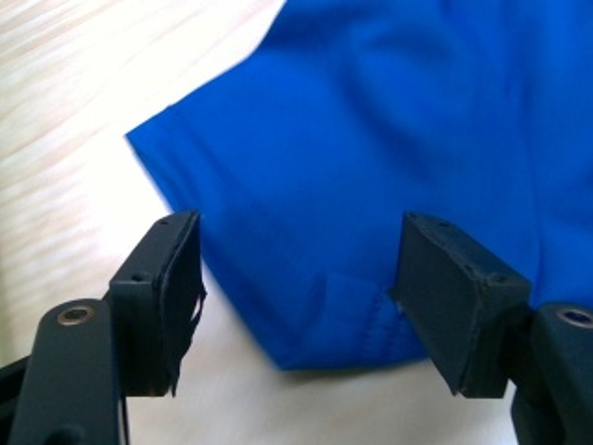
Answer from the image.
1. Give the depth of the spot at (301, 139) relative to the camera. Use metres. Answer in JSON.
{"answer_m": 0.125}
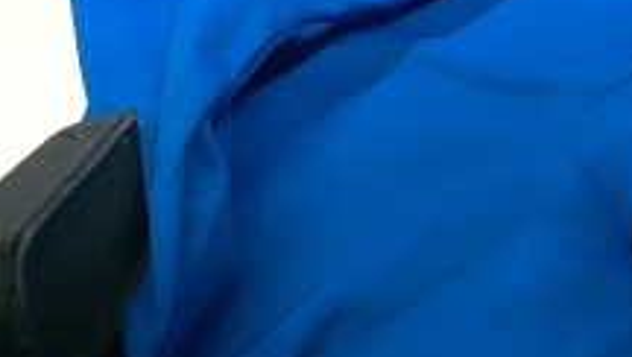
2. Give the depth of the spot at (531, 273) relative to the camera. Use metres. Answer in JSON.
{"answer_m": 0.109}
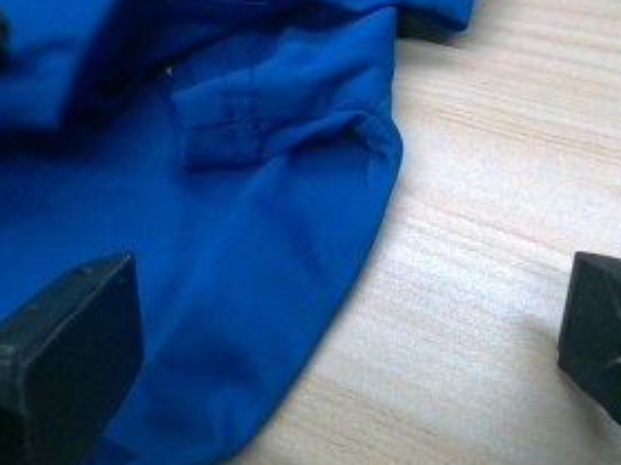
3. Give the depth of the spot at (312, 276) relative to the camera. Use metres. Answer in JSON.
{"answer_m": 0.097}
